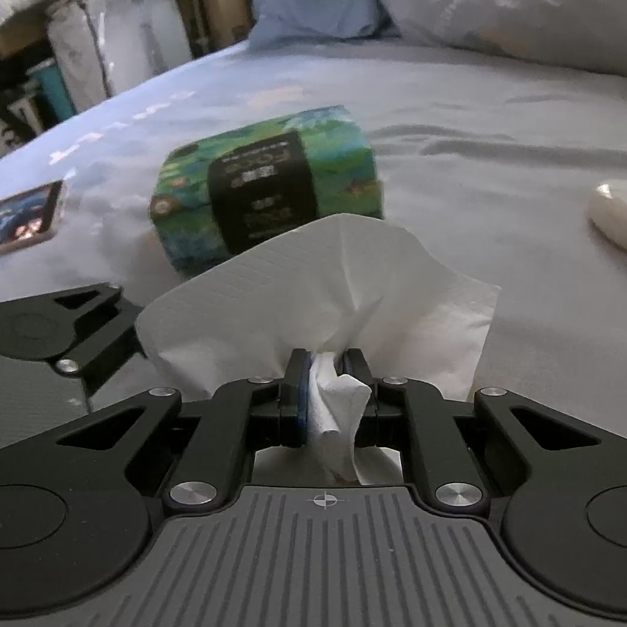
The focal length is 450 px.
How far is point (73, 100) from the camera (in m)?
1.213
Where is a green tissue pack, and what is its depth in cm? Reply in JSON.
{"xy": [229, 191], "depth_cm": 23.6}
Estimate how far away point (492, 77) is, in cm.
46.0
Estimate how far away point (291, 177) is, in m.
0.238
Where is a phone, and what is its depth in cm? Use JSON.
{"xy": [19, 221], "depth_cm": 36.1}
